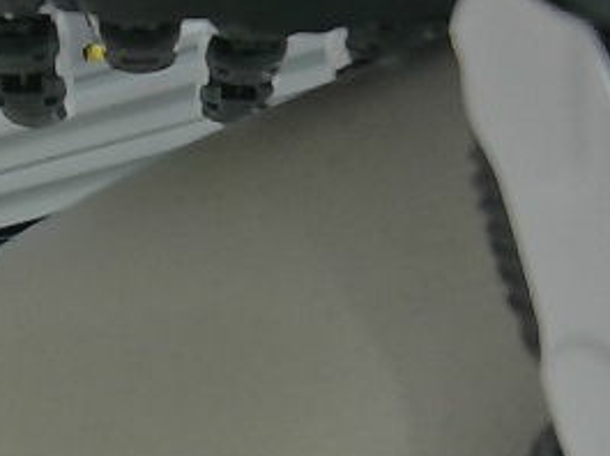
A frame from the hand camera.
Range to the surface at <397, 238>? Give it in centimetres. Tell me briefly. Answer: The surface at <397, 238> sits 11.4 cm from the camera.
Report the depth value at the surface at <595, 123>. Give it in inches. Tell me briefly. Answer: In camera coordinates, the surface at <595, 123> has a depth of 3.1 in.
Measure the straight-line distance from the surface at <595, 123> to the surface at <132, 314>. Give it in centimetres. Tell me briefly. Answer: Taking depth into account, the surface at <595, 123> and the surface at <132, 314> are 5.9 cm apart.
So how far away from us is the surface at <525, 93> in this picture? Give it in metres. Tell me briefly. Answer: The distance between the lens and the surface at <525, 93> is 0.081 m.
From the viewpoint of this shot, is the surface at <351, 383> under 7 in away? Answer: Yes.
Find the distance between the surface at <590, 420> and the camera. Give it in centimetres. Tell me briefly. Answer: The camera sees the surface at <590, 420> at a depth of 9.0 cm.
